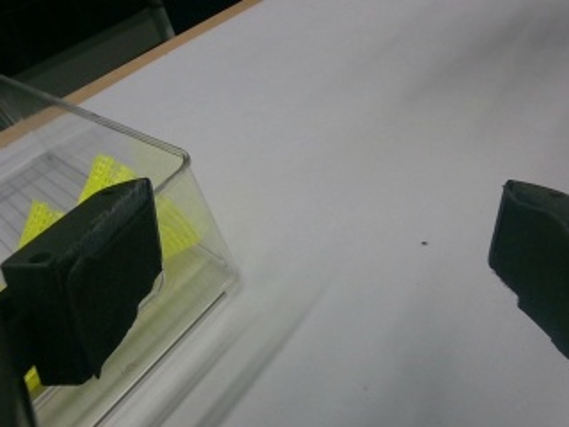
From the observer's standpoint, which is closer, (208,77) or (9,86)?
(9,86)

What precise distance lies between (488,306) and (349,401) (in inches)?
2.85

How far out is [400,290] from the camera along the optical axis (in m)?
0.178

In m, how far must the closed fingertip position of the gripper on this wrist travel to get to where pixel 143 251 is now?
0.052

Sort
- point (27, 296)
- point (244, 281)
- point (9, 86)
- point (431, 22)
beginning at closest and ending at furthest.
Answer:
point (27, 296), point (244, 281), point (9, 86), point (431, 22)

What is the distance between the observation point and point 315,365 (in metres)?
0.162

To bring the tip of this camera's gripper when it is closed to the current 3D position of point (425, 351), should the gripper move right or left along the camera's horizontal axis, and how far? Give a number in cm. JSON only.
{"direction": "right", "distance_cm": 4.4}

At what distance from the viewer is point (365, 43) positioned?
0.379 m

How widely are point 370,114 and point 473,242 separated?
0.136 meters

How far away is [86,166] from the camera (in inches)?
10.96

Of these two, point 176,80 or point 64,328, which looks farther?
point 176,80

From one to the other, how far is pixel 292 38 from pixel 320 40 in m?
0.036

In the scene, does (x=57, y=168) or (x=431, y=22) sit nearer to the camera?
(x=57, y=168)

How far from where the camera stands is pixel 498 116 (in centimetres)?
25.5

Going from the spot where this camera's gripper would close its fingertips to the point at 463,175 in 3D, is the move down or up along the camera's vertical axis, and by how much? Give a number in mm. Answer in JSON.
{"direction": "up", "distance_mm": 29}

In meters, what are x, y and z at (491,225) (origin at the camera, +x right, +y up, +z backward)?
(0.106, -0.006, -0.193)

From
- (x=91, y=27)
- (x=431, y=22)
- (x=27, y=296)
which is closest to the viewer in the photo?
(x=27, y=296)

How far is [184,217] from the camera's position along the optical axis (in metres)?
0.157

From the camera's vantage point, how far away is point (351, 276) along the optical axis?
0.621 ft

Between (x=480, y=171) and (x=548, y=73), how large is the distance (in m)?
0.129

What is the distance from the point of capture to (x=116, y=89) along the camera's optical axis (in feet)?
1.384

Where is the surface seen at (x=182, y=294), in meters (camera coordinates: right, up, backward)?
(-0.046, -0.036, -0.174)

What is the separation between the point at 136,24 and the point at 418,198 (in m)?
1.882

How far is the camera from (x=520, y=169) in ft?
0.709

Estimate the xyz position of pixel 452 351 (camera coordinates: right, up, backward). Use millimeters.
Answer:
(68, -56, -153)

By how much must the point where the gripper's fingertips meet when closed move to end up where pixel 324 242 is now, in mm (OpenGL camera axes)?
(7, -9, -96)

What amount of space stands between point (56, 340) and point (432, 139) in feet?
0.789
